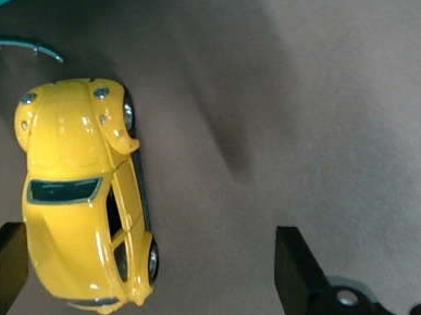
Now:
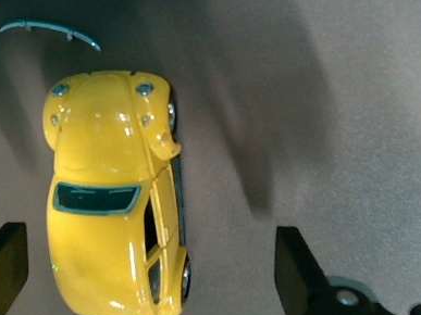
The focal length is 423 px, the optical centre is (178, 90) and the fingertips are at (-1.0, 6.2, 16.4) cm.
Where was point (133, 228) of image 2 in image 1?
[97, 214]
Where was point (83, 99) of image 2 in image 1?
[48, 105]
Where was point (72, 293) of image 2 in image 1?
[49, 277]
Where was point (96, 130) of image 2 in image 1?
[61, 132]
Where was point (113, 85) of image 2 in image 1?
[74, 91]
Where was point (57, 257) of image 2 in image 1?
[33, 245]
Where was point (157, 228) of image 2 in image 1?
[120, 214]
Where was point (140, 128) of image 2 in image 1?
[99, 128]
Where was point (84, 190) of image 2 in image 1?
[54, 185]
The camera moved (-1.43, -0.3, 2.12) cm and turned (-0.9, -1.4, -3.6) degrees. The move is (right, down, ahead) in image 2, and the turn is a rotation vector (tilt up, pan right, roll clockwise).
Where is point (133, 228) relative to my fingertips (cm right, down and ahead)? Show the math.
Same point in image 1: (97, 214)
Lens distortion: small
Corrected for the turn = (97, 214) rotated by (0.9, 1.4, 3.6) degrees = (101, 201)
Disparity in x = 101 - 133 = -32 px
Pixels from centre = 101 - 178 = -77 px
Depth = (focal length × move right - pixels from centre × move ahead) / disparity = (423 × (-1.43) - (-77) × 2.12) / (-32) = (-604.89 - (-163.24)) / (-32) = -441.65 / (-32) = 13.8 cm
Right of the camera = (x - centre x) × depth / focal length = (133 - 178) × 13.8 / 423 = -1.5 cm
Down from the camera = (y - centre y) × depth / focal length = (228 - 90) × 13.8 / 423 = 4.5 cm
From the fingertips = (right, down, depth) - fingertips = (-1.5, 4.5, 13.8) - (-1.0, 6.2, 16.4) = (-0.5, -1.7, -2.6) cm
Between the fingers? no
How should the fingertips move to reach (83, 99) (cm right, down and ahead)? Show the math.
Same point in image 1: (48, 105)
Lens distortion: small
Corrected for the turn = (48, 105) rotated by (0.9, 1.4, 3.6) degrees = (59, 90)
Disparity in x = 59 - 83 = -24 px
Pixels from centre = 59 - 178 = -119 px
Depth = (focal length × move right - pixels from centre × move ahead) / disparity = (423 × (-1.43) - (-119) × 2.12) / (-24) = (-604.89 - (-252.28)) / (-24) = -352.61 / (-24) = 14.7 cm
Right of the camera = (x - centre x) × depth / focal length = (83 - 178) × 14.7 / 423 = -3.3 cm
Down from the camera = (y - centre y) × depth / focal length = (99 - 90) × 14.7 / 423 = 0.3 cm
From the fingertips = (right, down, depth) - fingertips = (-3.3, 0.3, 14.7) - (-1.0, 6.2, 16.4) = (-2.3, -5.9, -1.7) cm
Between the fingers? no
